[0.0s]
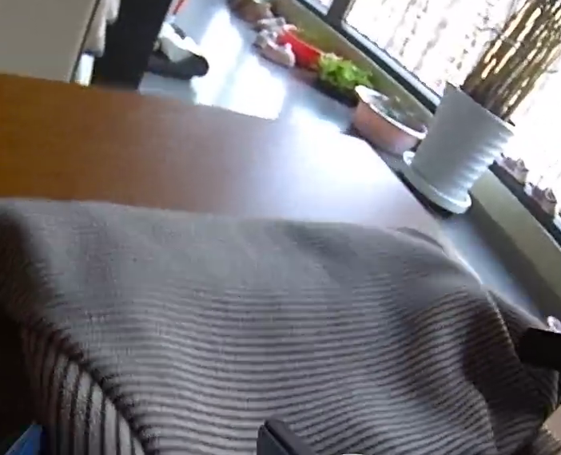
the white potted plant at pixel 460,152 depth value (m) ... 2.07
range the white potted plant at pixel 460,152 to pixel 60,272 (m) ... 2.04
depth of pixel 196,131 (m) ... 0.46
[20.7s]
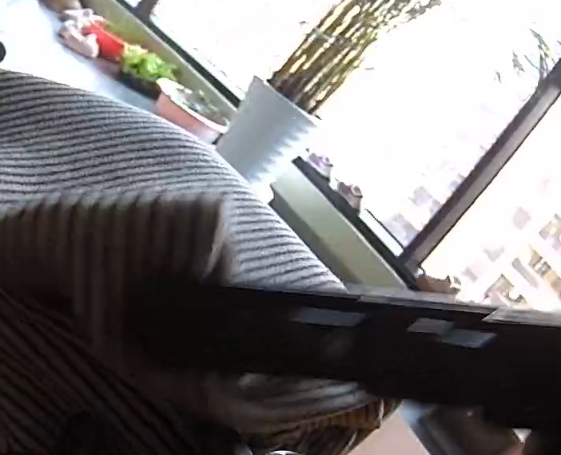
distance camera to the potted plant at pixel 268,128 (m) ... 2.06
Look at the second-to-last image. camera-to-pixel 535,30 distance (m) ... 1.95
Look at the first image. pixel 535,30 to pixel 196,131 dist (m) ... 1.91
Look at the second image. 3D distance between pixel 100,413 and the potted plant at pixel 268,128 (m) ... 1.98
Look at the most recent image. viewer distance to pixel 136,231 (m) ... 0.11
